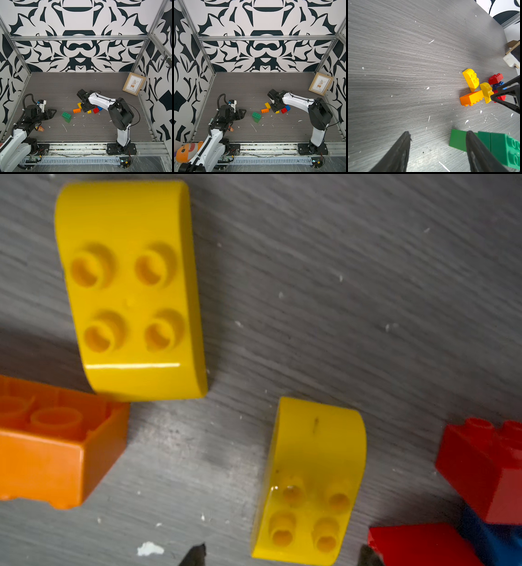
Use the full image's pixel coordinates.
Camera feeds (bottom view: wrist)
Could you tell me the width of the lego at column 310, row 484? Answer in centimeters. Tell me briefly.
The lego at column 310, row 484: about 3.3 cm.
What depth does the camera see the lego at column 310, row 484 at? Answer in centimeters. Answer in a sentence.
The camera is 10.6 cm from the lego at column 310, row 484.
